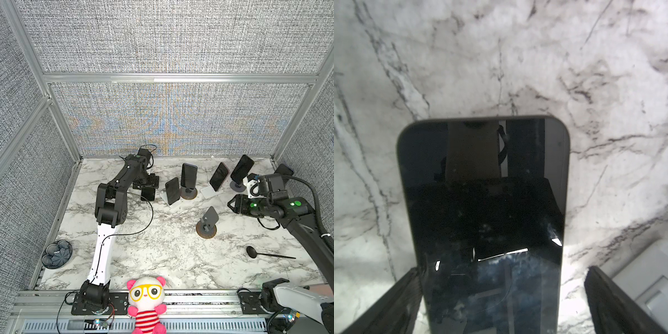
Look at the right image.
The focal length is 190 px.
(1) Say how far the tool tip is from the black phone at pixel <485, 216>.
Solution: 3.4 cm.
